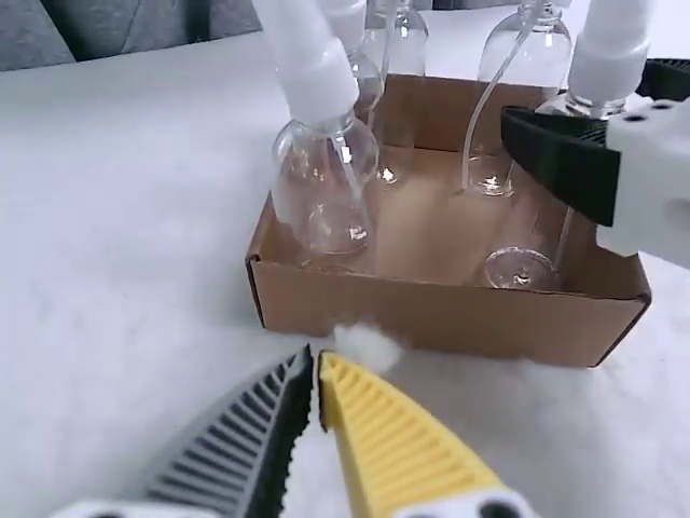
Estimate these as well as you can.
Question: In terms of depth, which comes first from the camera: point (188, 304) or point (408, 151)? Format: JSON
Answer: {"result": "point (188, 304)"}

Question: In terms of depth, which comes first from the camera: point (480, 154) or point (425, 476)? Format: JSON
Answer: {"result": "point (425, 476)"}

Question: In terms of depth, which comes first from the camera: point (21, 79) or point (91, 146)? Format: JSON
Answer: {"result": "point (91, 146)"}

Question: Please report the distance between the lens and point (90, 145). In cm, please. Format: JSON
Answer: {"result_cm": 32.8}

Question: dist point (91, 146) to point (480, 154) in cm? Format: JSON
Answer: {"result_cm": 25.4}

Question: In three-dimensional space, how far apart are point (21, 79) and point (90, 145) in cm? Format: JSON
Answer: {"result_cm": 12.4}

